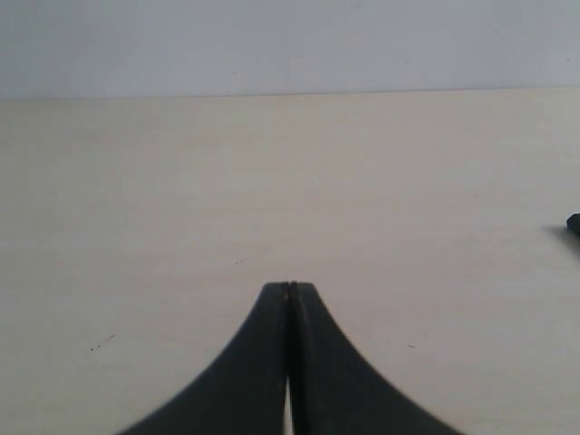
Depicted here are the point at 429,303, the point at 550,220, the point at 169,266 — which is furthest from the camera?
the point at 550,220

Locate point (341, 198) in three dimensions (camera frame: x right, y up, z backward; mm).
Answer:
(54, -2, -453)

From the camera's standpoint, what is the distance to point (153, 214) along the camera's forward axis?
432mm

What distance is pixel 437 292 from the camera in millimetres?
350

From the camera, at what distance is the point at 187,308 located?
33.7 centimetres

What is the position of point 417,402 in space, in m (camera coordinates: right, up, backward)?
(0.079, -0.126, -0.276)

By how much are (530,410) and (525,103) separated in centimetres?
49.3

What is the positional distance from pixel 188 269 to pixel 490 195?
0.309 meters

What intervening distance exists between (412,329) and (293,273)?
4.02 inches

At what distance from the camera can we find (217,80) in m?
0.661

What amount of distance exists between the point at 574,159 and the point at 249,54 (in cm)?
43.3

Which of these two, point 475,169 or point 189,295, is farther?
point 475,169

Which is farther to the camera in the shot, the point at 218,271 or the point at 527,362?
the point at 218,271

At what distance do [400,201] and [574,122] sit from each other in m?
0.315

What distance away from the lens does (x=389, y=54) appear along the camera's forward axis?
65.6 cm

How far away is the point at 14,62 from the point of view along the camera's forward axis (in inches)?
24.61

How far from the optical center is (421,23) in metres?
0.630

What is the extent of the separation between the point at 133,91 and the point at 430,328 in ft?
1.759

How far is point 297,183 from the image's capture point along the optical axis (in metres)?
0.477

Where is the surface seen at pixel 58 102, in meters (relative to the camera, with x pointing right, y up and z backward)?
(-0.333, 0.137, -0.652)

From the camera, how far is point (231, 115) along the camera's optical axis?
2.025ft

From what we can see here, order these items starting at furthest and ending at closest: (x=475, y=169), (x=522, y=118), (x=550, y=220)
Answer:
1. (x=522, y=118)
2. (x=475, y=169)
3. (x=550, y=220)

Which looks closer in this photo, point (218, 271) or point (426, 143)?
point (218, 271)
